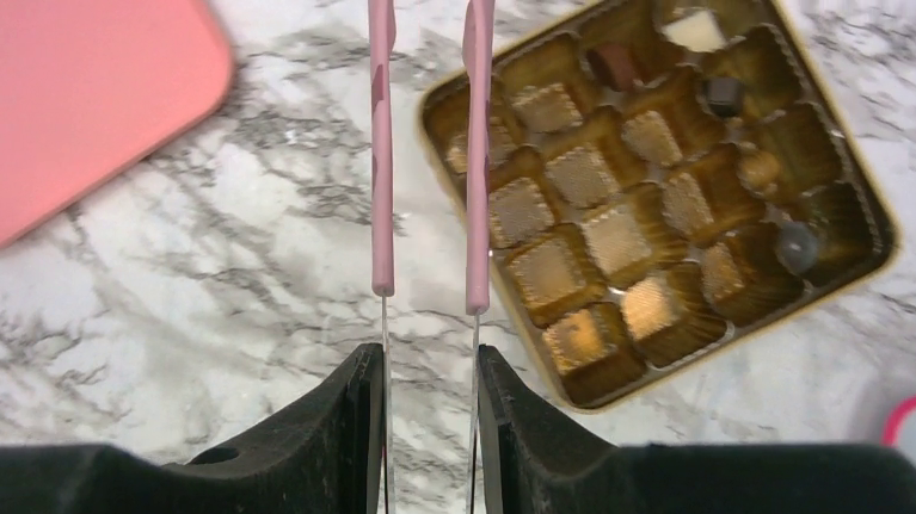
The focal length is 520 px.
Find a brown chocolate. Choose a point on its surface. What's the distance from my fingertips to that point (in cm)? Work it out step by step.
Where the fingertips would meet: pixel (431, 355), depth ≈ 14.9 cm
Brown chocolate: pixel (609, 56), depth ≈ 25.8 cm
Ahead = object depth − fingertip depth = 25.8 − 14.9 = 10.9 cm
Right of the fingertips ≈ 8.5 cm
Down from the fingertips ≈ -13.5 cm
Total distance = √(ahead² + right² + down²) = √(10.9² + 8.5² + (-13.5)²) = 19.3 cm
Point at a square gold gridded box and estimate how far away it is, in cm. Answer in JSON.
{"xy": [726, 202], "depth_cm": 27.3}
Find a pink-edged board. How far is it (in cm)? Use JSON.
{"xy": [83, 78], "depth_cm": 32.0}
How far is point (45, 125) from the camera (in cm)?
32.2
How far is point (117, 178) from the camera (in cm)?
32.3
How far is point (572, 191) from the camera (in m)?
0.30
